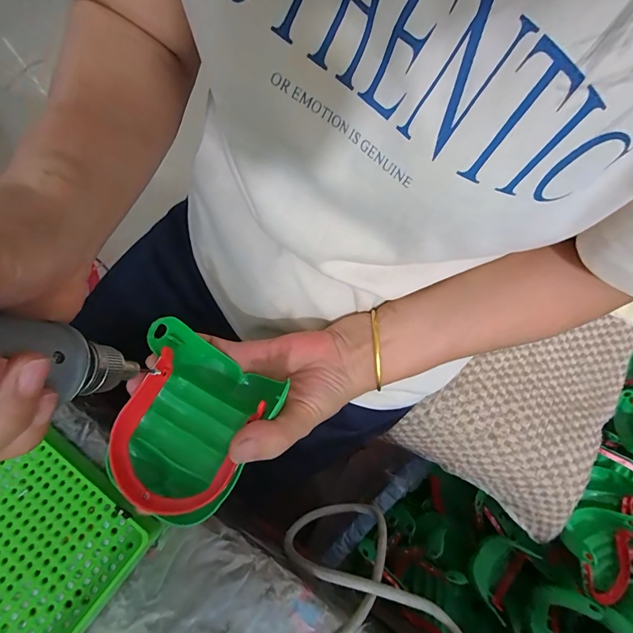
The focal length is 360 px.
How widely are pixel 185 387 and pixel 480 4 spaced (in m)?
0.238

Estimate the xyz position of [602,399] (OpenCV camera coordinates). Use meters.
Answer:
(0.372, 0.107, 0.463)

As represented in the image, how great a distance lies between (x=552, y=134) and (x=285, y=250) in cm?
17.2

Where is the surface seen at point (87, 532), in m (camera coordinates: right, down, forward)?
(-0.148, 0.139, 0.230)

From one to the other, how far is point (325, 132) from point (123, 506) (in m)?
0.239

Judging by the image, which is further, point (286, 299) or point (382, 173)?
point (286, 299)

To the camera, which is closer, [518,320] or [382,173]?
[382,173]

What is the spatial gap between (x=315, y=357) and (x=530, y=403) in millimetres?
328

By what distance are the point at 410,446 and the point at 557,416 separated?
7.07 inches

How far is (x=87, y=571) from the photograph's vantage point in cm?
22.2

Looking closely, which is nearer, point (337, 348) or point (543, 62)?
point (543, 62)

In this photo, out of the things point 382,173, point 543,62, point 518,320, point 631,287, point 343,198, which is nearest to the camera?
point 543,62

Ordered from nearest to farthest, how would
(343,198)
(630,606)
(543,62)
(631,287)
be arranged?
(543,62) → (343,198) → (631,287) → (630,606)

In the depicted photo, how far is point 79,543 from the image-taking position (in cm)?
22.7

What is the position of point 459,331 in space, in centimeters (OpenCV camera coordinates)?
(10.6, 1.1, 26.6)

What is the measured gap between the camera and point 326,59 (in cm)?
16.2

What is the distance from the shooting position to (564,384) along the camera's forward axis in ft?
1.510

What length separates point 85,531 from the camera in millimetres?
230

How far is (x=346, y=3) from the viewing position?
0.150 m

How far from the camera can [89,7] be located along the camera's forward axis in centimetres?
24.0

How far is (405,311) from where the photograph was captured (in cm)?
27.6

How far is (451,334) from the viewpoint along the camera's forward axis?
0.267 m

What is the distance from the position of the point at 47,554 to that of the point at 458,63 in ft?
1.134
